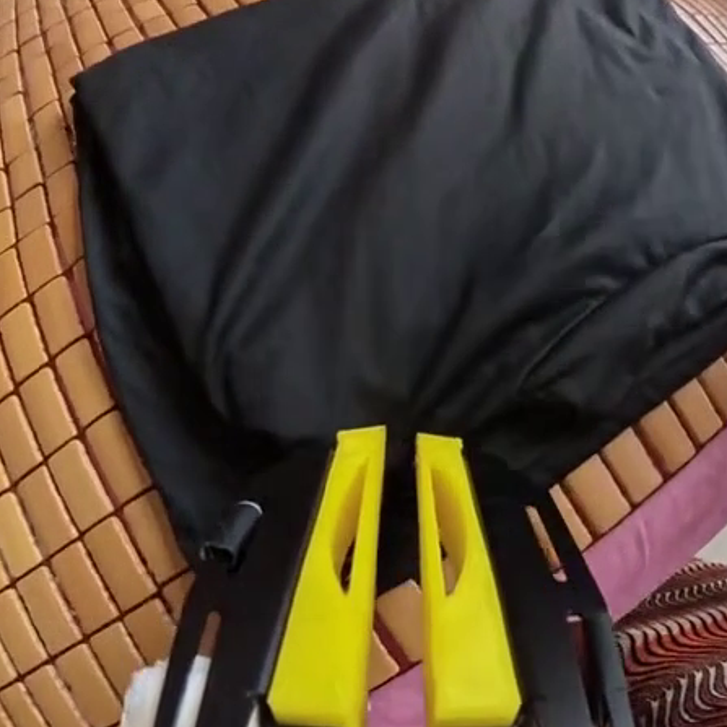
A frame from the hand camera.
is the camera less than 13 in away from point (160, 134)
Yep

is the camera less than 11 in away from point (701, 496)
Yep

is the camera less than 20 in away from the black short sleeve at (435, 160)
Yep

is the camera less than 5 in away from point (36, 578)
Nope

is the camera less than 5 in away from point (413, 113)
Nope

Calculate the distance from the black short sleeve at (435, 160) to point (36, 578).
Estimated: 11.3 in.

